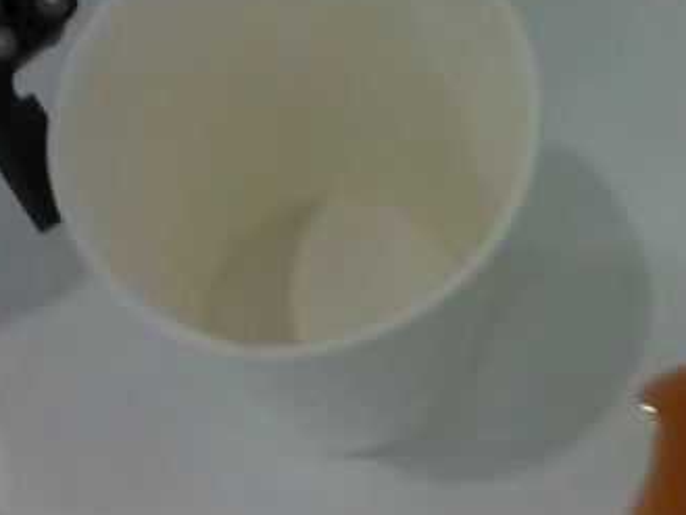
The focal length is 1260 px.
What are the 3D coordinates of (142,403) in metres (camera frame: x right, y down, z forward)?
(-0.041, 0.030, 0.264)

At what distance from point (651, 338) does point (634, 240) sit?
0.074ft

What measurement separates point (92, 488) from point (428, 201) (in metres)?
0.09

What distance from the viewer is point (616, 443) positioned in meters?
0.25

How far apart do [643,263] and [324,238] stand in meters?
0.07

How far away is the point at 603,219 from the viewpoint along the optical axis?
0.885 feet

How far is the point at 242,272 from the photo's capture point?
269 mm

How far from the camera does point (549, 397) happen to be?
25.5cm

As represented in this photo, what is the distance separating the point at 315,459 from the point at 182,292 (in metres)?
0.04

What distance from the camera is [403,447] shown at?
254mm

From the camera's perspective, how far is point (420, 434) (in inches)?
10.04

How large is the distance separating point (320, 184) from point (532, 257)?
4.8 centimetres

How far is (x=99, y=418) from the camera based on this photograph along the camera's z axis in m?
0.26

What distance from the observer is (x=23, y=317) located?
275 mm

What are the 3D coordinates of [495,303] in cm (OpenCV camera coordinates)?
(3.2, 1.0, 26.4)

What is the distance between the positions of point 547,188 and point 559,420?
5.2 cm

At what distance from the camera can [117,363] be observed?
268mm

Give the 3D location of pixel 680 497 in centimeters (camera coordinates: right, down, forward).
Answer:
(6.6, 4.7, 24.4)
